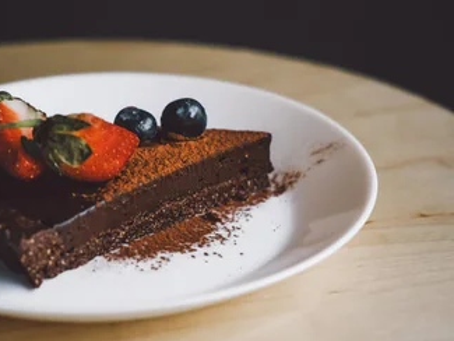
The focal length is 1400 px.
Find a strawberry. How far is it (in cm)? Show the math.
Position in the image: (84, 146)
Edges: (34, 137), (132, 154)
Apparent size = sqrt((132 - 34)**2 + (154 - 137)**2) = 99 px
Physical size ~ 3.5 cm
Distance = focal length * physical size / apparent size = 1400 * 3.5 / 99 = 49.5 cm
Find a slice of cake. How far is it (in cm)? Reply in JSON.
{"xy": [92, 179], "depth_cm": 50.7}
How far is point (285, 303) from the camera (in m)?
0.461
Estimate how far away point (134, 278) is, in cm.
48.0
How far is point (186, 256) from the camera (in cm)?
49.4
